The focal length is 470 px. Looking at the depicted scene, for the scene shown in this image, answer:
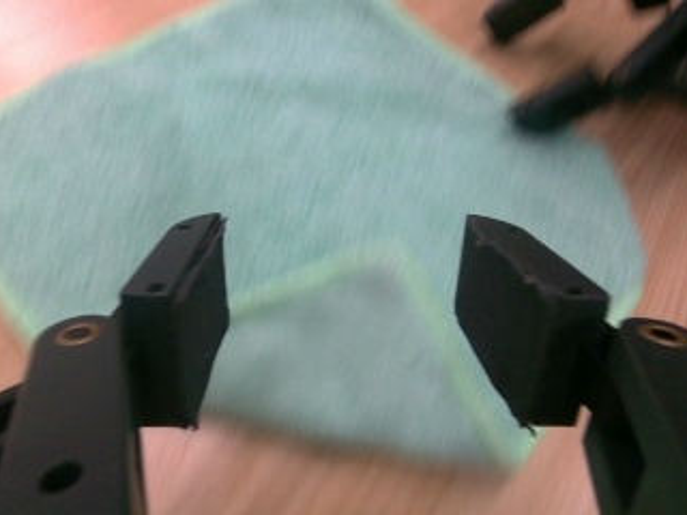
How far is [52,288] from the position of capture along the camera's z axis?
16.4cm

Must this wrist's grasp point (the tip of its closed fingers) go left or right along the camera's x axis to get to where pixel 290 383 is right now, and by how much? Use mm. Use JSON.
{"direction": "left", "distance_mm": 21}

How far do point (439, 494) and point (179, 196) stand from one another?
0.15m

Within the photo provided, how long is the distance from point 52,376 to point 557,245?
0.650 feet

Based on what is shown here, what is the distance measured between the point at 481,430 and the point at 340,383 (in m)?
0.05

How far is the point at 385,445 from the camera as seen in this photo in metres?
0.16

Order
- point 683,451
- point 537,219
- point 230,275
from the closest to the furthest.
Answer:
point 683,451
point 230,275
point 537,219

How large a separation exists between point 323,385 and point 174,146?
0.12 m

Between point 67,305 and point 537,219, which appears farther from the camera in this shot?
point 537,219

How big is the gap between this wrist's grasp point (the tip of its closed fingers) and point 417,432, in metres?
0.08

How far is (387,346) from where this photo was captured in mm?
174

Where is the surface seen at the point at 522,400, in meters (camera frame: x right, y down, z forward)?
(0.031, 0.025, 0.082)

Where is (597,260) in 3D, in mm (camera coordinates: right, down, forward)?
(109, 1, 207)

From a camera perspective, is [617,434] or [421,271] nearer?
[617,434]

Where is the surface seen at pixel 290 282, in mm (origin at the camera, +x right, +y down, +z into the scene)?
(-21, 10, 180)

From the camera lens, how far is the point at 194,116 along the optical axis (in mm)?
211

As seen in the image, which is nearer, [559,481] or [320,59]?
[559,481]

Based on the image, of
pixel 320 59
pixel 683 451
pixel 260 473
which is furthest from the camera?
pixel 320 59

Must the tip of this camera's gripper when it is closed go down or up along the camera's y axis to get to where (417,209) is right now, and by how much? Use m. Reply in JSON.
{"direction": "up", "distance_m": 0.023}

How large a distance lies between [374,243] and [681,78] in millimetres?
138

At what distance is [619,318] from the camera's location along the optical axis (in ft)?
0.64

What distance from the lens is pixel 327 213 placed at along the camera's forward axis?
0.648 feet

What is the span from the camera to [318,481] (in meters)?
0.15

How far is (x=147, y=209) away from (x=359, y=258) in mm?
89

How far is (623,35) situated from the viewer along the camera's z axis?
29.1cm

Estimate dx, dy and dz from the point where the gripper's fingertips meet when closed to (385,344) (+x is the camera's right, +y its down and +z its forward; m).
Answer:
(0.013, 0.030, 0.062)

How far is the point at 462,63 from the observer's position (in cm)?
25.7
